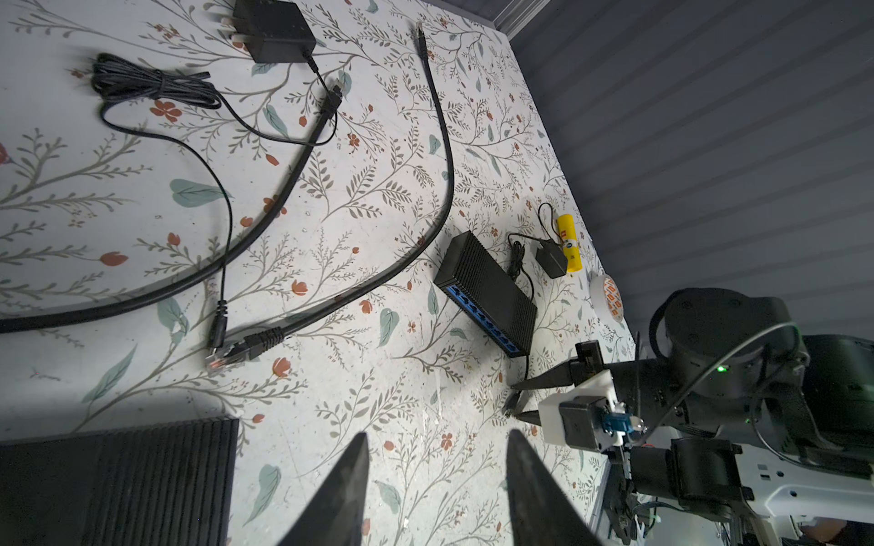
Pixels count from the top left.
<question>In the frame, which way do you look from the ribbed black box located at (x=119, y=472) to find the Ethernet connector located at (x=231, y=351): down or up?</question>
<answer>up</answer>
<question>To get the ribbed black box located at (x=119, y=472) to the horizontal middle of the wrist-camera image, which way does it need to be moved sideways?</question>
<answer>right</answer>
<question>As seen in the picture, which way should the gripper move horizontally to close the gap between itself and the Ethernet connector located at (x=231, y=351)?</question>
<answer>left</answer>
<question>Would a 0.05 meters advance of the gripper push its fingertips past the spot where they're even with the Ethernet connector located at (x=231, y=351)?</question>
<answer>nope</answer>
